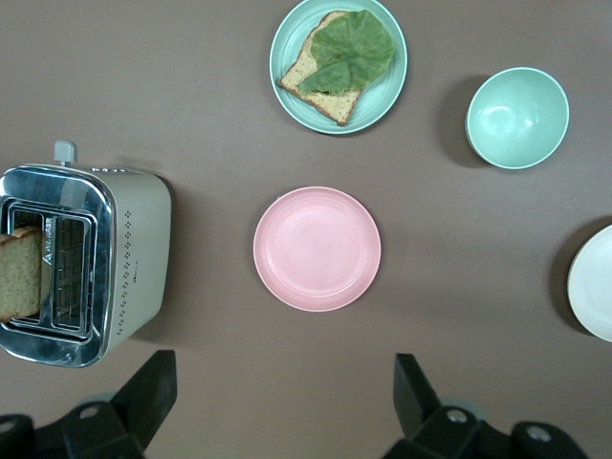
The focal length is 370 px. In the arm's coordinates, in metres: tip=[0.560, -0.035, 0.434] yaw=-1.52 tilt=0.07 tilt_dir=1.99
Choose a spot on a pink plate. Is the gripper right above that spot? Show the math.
Pink plate: at (316, 249)
Spot straight below the gripper: (319, 241)
Offset right in the image ≈ -0.006 m
Offset up in the image ≈ -0.012 m
Image right, in the arm's axes = (cos(yaw), sin(yaw)) = (cos(-1.52), sin(-1.52)) = (0.051, -0.999)
Image up, in the arm's axes = (-sin(yaw), cos(yaw)) = (0.999, 0.051)
Move = offset right × image right + offset up × image up = -0.006 × (0.051, -0.999) + (-0.012) × (0.999, 0.051) = (-0.012, 0.005) m
Target = tip + move = (0.560, -0.035) + (-0.012, 0.005) = (0.548, -0.030) m
Distance to move = √((-0.012)² + 0.005²) = 0.013 m
Lined up (within 0.02 m)? 0.013 < 0.02, so yes
